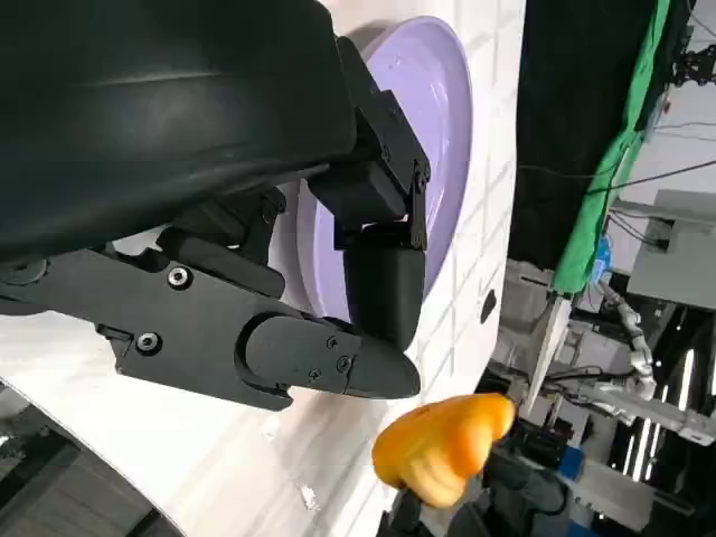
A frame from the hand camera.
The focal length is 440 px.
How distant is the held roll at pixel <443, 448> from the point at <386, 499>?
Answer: 12.4 inches
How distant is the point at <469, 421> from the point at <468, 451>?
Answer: 0.7 inches
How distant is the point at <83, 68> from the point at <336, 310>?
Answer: 9.0 inches
